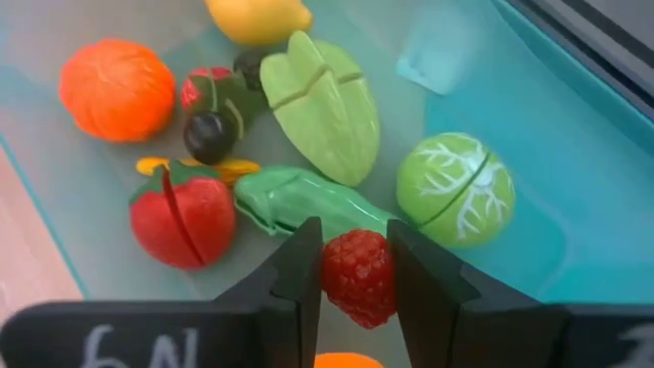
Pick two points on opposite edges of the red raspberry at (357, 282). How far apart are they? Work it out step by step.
Physical span ≈ 2.9 cm
Opposite edges: (356, 230), (359, 324)
Span in pixels = √((359 − 356)² + (324 − 230)²) = 94 px
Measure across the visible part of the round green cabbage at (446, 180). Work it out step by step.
Physical span ≈ 5.2 cm
Opposite edges: (416, 146), (496, 235)
Span in pixels = √((496 − 416)² + (235 − 146)²) = 120 px
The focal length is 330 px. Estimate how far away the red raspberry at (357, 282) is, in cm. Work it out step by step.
Depth = focal length × physical span / span in pixels = 330 × 2.9 / 94 = 10.2 cm
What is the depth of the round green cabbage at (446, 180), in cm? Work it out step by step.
Depth = focal length × physical span / span in pixels = 330 × 5.2 / 120 = 14.3 cm
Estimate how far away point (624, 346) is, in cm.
3.5
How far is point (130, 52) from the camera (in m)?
0.162
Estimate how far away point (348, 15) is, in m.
0.218
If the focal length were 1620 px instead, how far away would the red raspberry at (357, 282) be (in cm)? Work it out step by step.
Depth = focal length × physical span / span in pixels = 1620 × 2.9 / 94 = 50.0 cm
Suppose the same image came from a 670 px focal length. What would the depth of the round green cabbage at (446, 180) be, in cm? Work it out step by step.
Depth = focal length × physical span / span in pixels = 670 × 5.2 / 120 = 29.0 cm
